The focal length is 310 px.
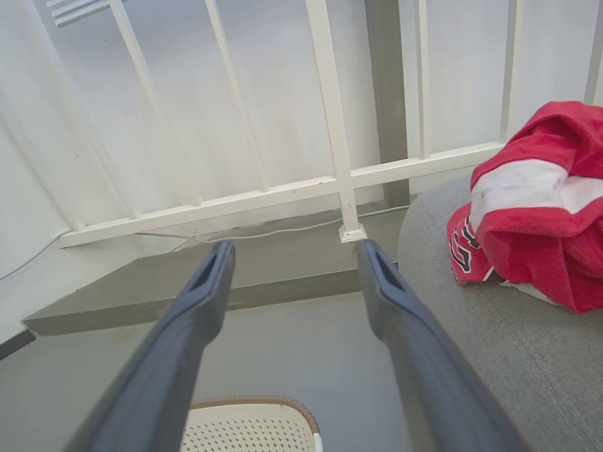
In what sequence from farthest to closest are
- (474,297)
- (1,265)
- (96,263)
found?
1. (96,263)
2. (1,265)
3. (474,297)

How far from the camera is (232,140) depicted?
39.14 inches

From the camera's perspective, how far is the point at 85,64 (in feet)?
2.803

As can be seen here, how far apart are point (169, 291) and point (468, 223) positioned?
0.776 meters

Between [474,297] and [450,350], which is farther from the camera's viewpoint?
[474,297]

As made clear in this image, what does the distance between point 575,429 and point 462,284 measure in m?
0.146

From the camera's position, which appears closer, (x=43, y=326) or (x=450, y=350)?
(x=450, y=350)

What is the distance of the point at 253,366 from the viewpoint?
0.662 metres

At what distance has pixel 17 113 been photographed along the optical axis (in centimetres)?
72.7

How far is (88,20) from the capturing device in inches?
31.34

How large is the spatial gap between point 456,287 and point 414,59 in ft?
2.382

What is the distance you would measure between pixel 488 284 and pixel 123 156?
106.9cm

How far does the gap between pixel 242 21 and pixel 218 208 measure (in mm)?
523

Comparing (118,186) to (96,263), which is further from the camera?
(96,263)

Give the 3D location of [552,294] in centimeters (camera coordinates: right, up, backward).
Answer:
(19.3, -5.3, -24.1)

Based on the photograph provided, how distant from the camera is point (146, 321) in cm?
84.4

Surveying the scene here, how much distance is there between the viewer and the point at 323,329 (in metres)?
0.713

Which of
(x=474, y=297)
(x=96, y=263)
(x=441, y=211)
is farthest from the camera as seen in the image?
(x=96, y=263)

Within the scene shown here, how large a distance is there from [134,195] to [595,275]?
114.7 centimetres

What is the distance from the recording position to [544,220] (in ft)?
0.673

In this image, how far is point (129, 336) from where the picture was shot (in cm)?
82.1

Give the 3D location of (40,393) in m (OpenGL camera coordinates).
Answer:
(-0.648, -0.419, -0.702)

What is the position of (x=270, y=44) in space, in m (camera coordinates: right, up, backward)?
(-0.087, 0.514, -0.854)
